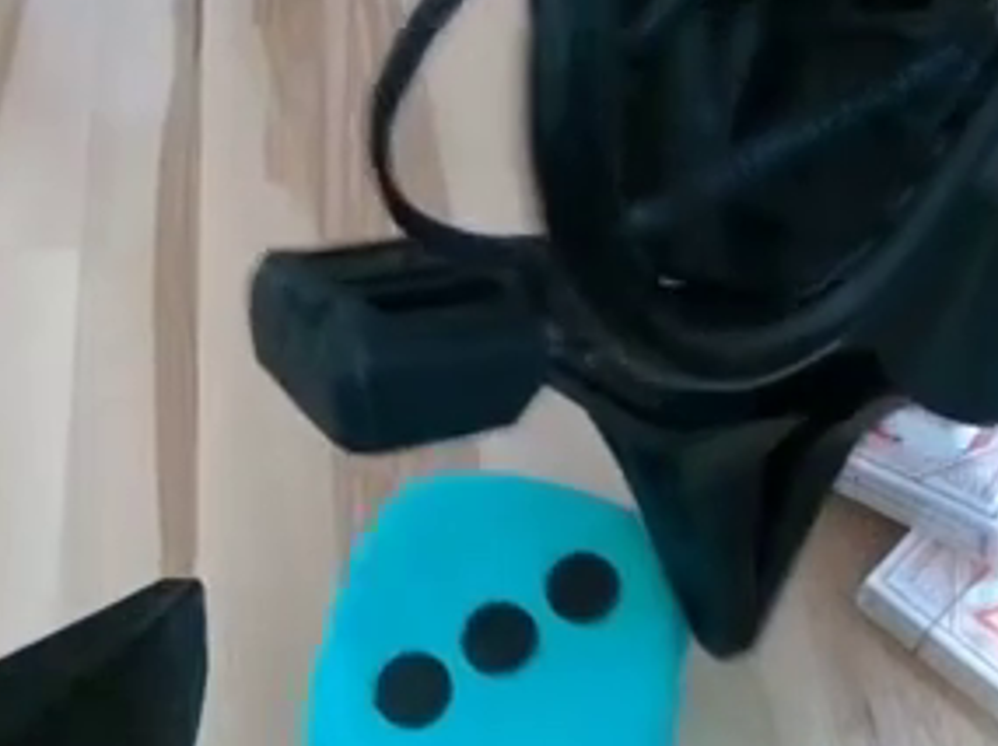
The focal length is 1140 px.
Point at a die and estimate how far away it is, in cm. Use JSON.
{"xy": [506, 639], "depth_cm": 24.7}
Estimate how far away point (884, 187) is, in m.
0.17
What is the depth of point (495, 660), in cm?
24.5
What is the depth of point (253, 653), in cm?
33.3
